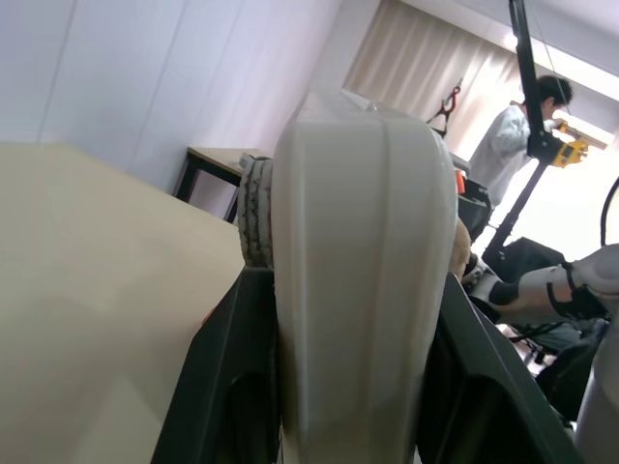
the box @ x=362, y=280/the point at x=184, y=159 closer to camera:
the box @ x=362, y=280
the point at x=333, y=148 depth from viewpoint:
0.060 m
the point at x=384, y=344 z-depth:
0.061 m
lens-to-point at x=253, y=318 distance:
0.063 m
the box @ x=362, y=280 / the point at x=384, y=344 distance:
0.011 m
